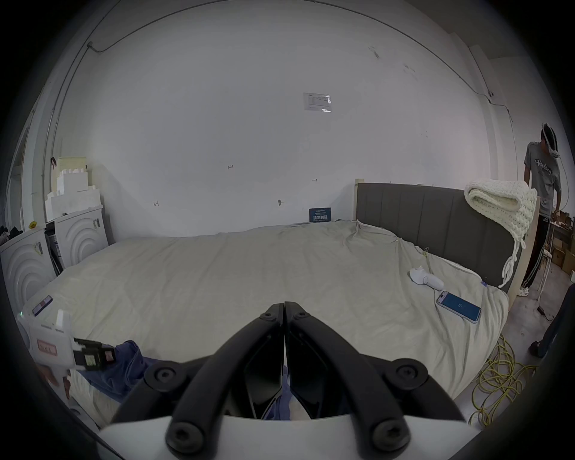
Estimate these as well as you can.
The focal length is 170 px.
the spot at pixel [306, 267] range from camera	24.0 in.
camera range to the spot at pixel [258, 305]	16.6 in.
real distance the spot at pixel [258, 305] to the spot at pixel [396, 239]	27.7 in.
depth to the spot at pixel [396, 239]	28.7 in.
viewer distance to the spot at pixel [288, 155]	45.1 in.
distance from the spot at pixel [288, 155] to the spot at pixel [262, 196]	14.0 in.
